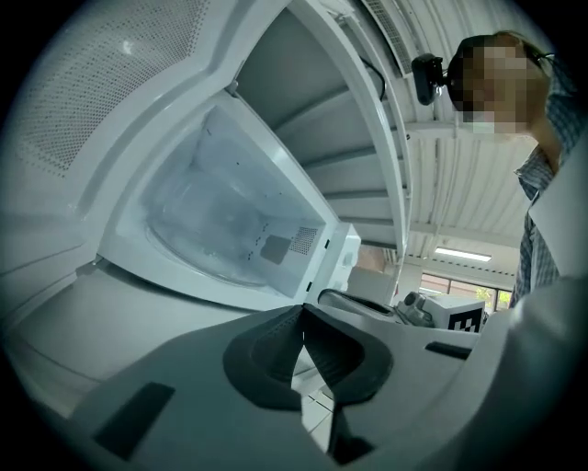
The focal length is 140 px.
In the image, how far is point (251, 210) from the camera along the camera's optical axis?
42.6 cm

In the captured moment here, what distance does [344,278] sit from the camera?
1.034ft

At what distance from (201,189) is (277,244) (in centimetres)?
25.6

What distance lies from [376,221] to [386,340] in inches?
21.35

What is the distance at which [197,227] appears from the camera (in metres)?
0.339

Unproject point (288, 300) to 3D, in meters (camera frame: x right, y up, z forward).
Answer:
(-0.017, -0.131, 0.266)

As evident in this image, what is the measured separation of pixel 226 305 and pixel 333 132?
0.410m

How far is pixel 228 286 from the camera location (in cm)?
18.6

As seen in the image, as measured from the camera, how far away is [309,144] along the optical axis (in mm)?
339

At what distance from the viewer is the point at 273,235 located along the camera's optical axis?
402mm

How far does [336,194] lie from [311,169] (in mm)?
135

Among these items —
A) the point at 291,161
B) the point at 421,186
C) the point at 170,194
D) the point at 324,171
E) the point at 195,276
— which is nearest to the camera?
the point at 195,276

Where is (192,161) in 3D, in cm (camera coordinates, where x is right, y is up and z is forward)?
(-25.3, 18.0, 26.5)

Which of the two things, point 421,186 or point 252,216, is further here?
point 421,186

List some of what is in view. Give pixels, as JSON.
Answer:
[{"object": "ceiling strip light", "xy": [465, 254]}]

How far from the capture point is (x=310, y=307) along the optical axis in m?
0.100

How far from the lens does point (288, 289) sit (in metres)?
0.289

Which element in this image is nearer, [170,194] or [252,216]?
[170,194]
